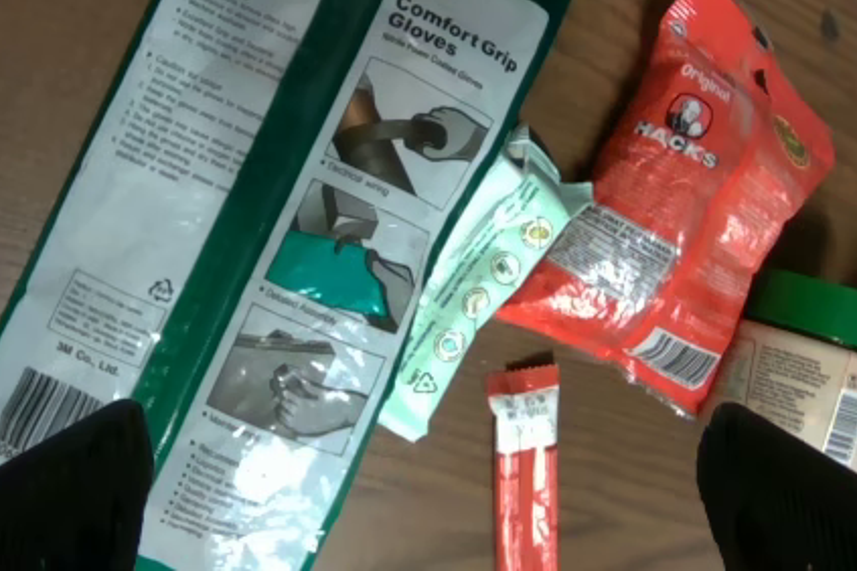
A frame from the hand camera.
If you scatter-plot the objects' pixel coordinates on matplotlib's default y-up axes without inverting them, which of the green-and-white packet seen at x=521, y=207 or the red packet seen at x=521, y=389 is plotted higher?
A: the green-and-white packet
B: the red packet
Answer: B: the red packet
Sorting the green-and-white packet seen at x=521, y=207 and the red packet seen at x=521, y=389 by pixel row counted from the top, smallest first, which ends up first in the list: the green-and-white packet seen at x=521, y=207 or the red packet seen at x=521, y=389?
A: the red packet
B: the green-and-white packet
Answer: B: the green-and-white packet
